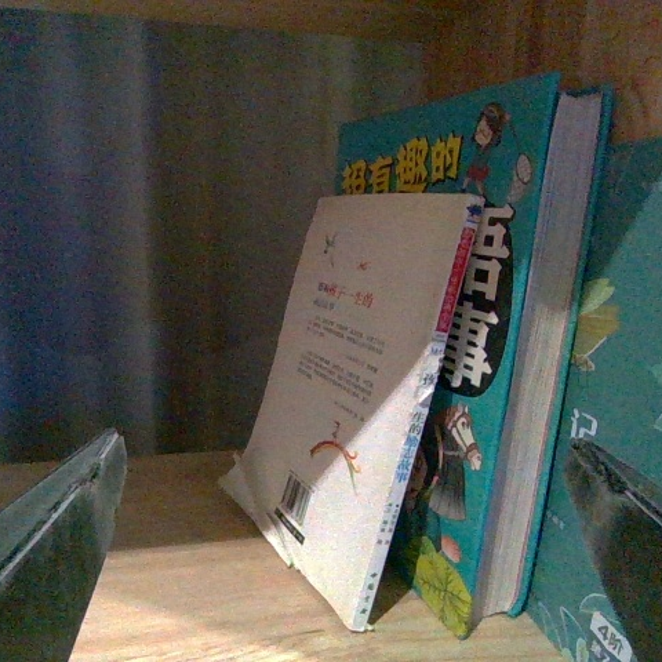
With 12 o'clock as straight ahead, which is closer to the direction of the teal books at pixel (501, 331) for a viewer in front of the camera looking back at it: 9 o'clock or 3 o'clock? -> 9 o'clock.
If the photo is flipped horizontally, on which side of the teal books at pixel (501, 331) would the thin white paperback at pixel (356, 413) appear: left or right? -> Right.
